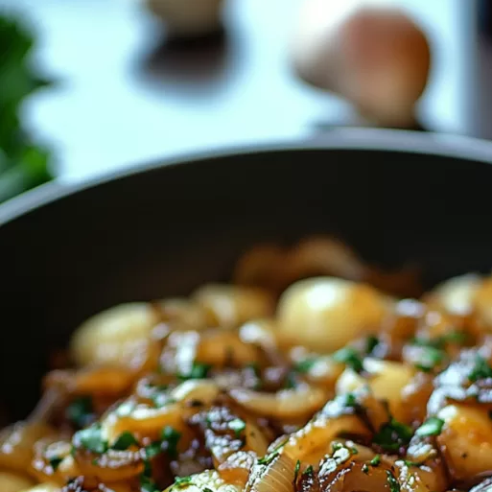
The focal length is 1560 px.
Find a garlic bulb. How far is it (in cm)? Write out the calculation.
Pixel: (363, 54)
Edge pixels: (304, 6), (417, 99)
Apparent size = √((417 - 304)² + (99 - 6)²) = 146 px
Real size ≈ 5.8 cm
Distance = focal length · real size / apparent size = 1560 · 5.8 / 146 = 62.0 cm
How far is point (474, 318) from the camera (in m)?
0.50
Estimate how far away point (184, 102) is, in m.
0.68
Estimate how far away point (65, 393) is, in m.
0.48
